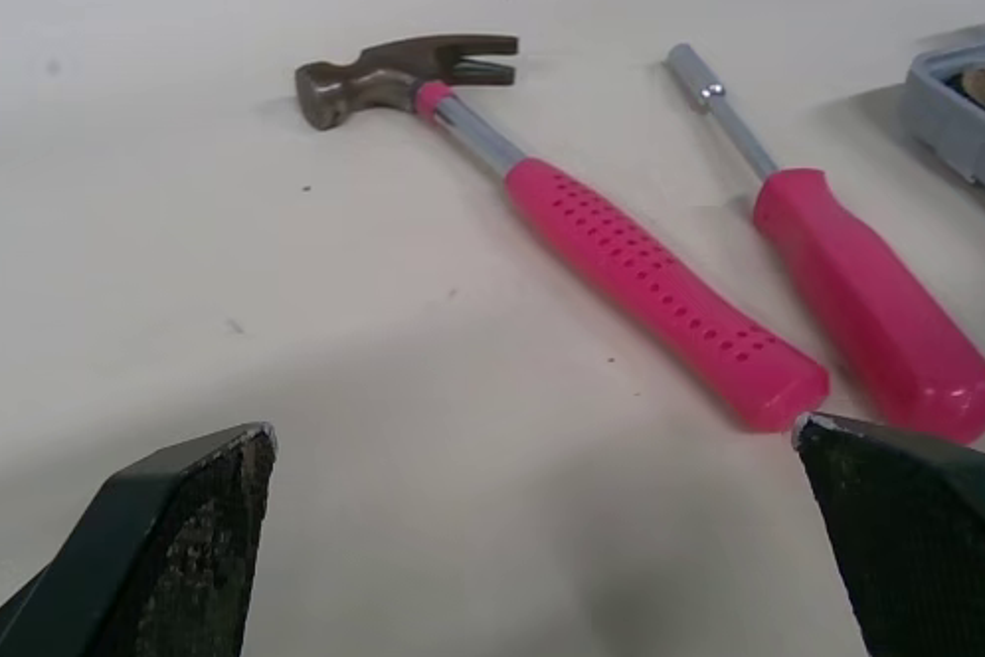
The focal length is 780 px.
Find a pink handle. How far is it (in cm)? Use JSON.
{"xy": [928, 378], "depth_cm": 15.0}
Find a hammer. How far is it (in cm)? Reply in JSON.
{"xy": [770, 382], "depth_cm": 15.1}
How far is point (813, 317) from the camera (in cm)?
17.8
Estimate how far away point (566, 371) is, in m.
0.16
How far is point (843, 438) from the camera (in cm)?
9.0
